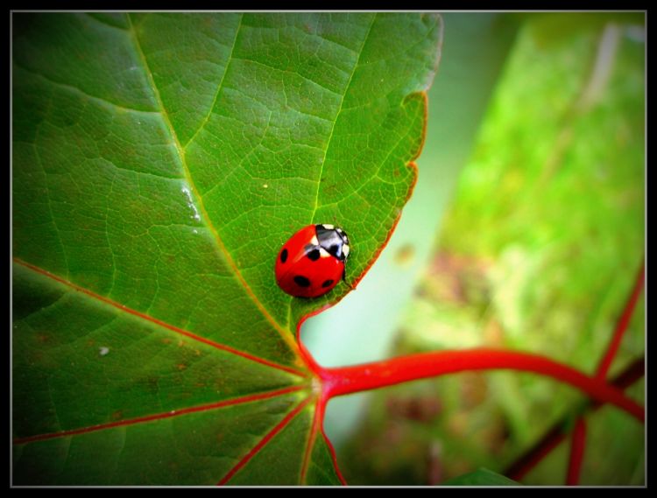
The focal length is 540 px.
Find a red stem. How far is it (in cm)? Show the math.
Pixel: (463, 364)
Edge pixels: (314, 367), (642, 409)
Apparent size = sqrt((642 - 314)^2 + (409 - 367)^2) = 331 px
True size ≈ 3.0 cm
Distance from the camera = focal length * true size / apparent size = 540 * 3.0 / 331 = 4.9 cm
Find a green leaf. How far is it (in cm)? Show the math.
Pixel: (191, 230)
Edge pixels: (93, 482), (279, 17)
Apparent size = sqrt((279 - 93)^2 + (482 - 17)^2) = 501 px
True size ≈ 4.1 cm
Distance from the camera = focal length * true size / apparent size = 540 * 4.1 / 501 = 4.4 cm
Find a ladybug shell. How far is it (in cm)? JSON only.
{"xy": [312, 261], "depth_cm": 4.4}
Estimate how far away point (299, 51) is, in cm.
4.3
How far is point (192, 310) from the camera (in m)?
0.05
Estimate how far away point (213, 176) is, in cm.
4.4
